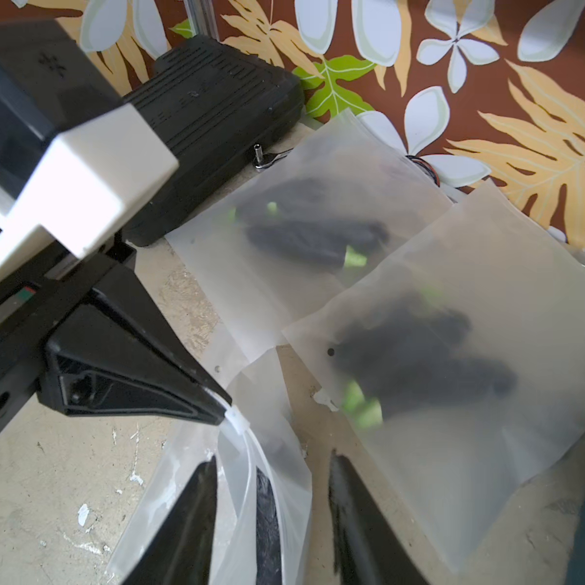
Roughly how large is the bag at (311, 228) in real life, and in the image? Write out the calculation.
Physical size ~ 33.7 cm
Edges: (209, 300), (408, 160)
Apparent size = sqrt((408 - 209)**2 + (300 - 160)**2) = 243 px
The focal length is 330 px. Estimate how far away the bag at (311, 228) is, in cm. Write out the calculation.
Depth = focal length * physical size / apparent size = 330 * 33.7 / 243 = 45.8 cm
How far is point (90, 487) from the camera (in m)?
0.347
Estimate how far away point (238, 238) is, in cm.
45.9
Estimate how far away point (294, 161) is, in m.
0.497
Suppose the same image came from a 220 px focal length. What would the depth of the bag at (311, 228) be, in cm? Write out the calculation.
Depth = focal length * physical size / apparent size = 220 * 33.7 / 243 = 30.5 cm
